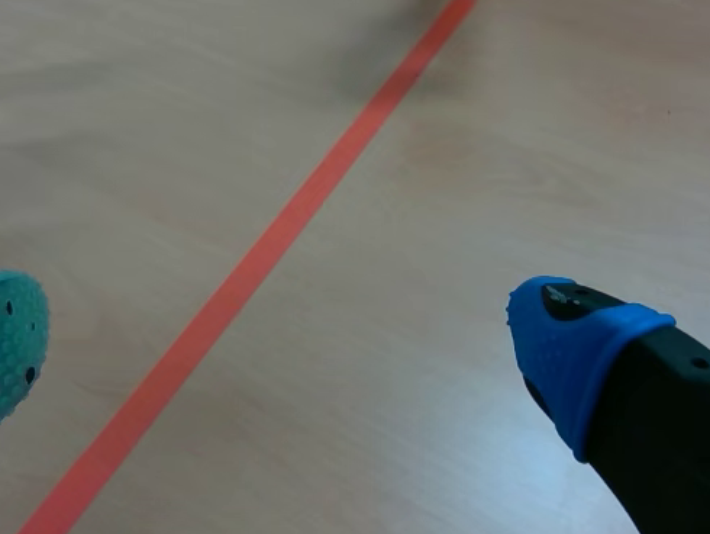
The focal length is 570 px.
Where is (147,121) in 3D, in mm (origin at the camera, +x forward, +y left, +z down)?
(424, 157, -110)

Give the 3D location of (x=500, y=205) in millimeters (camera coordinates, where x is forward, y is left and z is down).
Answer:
(368, -93, -39)

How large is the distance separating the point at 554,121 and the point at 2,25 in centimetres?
49.0

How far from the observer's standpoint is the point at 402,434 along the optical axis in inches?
11.10

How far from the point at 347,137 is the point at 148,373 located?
0.212 metres

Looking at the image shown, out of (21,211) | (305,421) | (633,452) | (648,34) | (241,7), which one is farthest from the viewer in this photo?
(241,7)

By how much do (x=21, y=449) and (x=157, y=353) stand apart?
0.269ft

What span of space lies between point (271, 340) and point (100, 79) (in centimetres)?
29.0

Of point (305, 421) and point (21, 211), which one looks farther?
point (21, 211)

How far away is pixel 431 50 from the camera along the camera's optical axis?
46.5 centimetres

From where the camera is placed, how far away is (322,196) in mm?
375

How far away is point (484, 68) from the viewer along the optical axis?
0.449 metres

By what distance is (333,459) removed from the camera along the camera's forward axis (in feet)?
0.903

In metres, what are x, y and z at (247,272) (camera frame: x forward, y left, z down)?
(0.341, 0.065, 0.003)

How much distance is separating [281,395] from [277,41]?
0.316 meters

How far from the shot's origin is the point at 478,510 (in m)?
0.261

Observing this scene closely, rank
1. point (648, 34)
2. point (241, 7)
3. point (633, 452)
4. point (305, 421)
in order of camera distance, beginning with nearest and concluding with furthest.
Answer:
point (633, 452)
point (305, 421)
point (648, 34)
point (241, 7)

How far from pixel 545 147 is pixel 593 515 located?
9.50 inches

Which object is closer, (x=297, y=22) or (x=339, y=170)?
(x=339, y=170)

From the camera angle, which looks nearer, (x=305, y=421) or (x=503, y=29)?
(x=305, y=421)

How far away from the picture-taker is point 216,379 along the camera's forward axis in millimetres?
300

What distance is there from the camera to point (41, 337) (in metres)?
0.105

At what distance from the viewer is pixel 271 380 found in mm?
300
